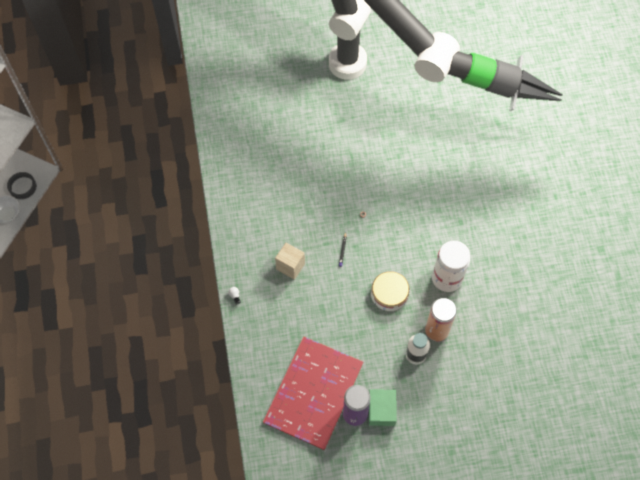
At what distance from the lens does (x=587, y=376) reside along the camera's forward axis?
205.0cm

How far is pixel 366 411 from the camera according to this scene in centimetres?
192.7

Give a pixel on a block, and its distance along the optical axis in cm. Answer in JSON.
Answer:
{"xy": [290, 261], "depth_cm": 209.2}

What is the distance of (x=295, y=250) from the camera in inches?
82.82

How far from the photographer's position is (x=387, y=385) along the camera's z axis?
2042 mm

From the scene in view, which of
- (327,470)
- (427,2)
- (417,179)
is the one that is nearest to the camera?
(327,470)

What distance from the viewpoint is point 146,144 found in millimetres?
3327

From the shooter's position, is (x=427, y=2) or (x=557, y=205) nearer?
(x=557, y=205)

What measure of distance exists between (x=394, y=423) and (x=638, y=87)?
1065 millimetres

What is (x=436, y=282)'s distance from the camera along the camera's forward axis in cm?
211.3

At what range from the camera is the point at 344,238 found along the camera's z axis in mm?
2179

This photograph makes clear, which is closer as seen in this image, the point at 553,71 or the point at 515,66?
the point at 515,66

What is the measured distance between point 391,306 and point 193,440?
1079 millimetres

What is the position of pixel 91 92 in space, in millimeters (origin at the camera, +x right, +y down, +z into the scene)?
(-825, -533, 3418)

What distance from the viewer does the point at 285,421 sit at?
1997 millimetres

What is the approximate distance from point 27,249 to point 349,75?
4.578 ft

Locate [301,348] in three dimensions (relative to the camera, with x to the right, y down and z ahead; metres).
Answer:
(-0.040, 0.237, 2.064)

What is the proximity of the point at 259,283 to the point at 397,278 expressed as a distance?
0.312m
